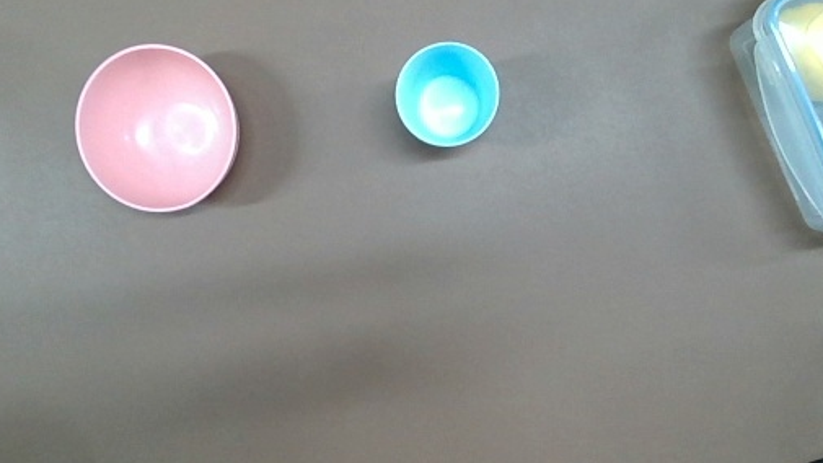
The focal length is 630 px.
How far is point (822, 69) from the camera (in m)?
0.49
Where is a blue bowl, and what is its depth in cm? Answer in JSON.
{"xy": [447, 88], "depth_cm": 53.6}
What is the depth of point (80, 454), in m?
0.60
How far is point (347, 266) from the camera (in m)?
0.56
